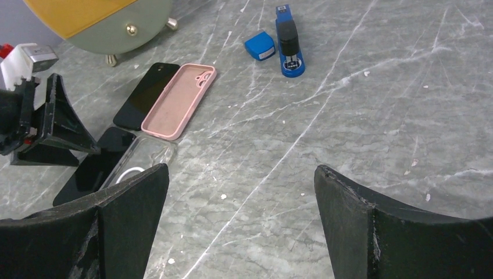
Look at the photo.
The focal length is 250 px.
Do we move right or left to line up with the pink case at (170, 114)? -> I'd say left.
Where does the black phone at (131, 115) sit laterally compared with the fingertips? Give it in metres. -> 0.202 m to the left, approximately.
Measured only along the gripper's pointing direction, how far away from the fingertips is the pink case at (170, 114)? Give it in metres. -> It's 0.215 m.
